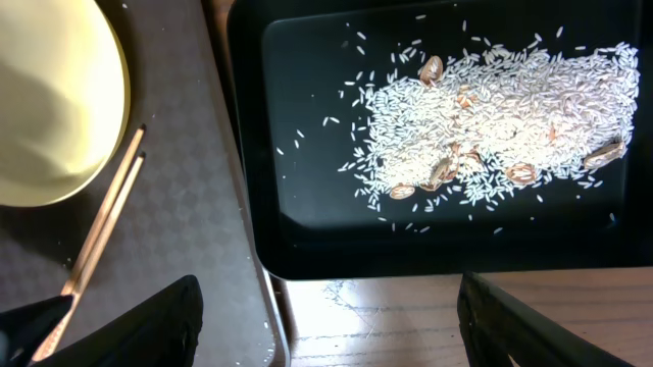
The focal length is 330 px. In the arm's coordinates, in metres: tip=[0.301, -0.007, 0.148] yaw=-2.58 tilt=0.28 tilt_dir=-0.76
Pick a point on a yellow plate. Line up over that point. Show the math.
Yellow plate: at (64, 76)
Going straight down, the gripper lands at: (339, 196)
Offset right in the image ≈ -0.208 m
Offset up in the image ≈ 0.088 m
Image right, in the arm's axes = (cos(yaw), sin(yaw)) = (cos(-2.58), sin(-2.58)) = (-0.846, -0.533)
Image up, in the arm's axes = (-sin(yaw), cos(yaw)) = (0.533, -0.846)
Move = offset right * image right + offset up * image up = -0.208 * (-0.846, -0.533) + 0.088 * (0.533, -0.846) = (0.223, 0.036) m
Goal = tip + move = (0.301, -0.007) + (0.223, 0.036) = (0.524, 0.029) m
Length of the move = sqrt(0.223^2 + 0.036^2) = 0.226 m
Lined up before moving (within 0.02 m)? 0.226 >= 0.02, so no
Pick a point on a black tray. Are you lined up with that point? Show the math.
Black tray: at (322, 239)
Going straight down, the gripper lands at: (339, 196)
Offset right in the image ≈ -0.012 m
Offset up in the image ≈ -0.035 m
Image right, in the arm's axes = (cos(yaw), sin(yaw)) = (cos(-2.58), sin(-2.58)) = (-0.846, -0.533)
Image up, in the arm's axes = (-sin(yaw), cos(yaw)) = (0.533, -0.846)
Move = offset right * image right + offset up * image up = -0.012 * (-0.846, -0.533) + (-0.035) * (0.533, -0.846) = (-0.009, 0.036) m
Goal = tip + move = (0.301, -0.007) + (-0.009, 0.036) = (0.292, 0.029) m
Length of the move = sqrt((-0.009)^2 + 0.036^2) = 0.037 m
Lined up (within 0.02 m)? 0.037 >= 0.02, so no
